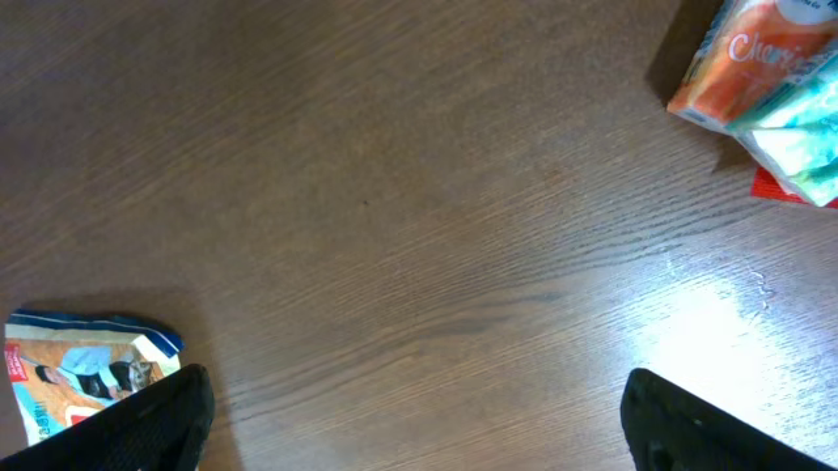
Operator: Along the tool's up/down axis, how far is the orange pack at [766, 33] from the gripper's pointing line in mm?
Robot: 75 up
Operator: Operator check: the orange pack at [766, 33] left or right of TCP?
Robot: right
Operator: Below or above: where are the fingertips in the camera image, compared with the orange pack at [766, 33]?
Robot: below
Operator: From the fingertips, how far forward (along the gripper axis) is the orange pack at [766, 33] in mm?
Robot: 152
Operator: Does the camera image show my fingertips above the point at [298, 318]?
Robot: no
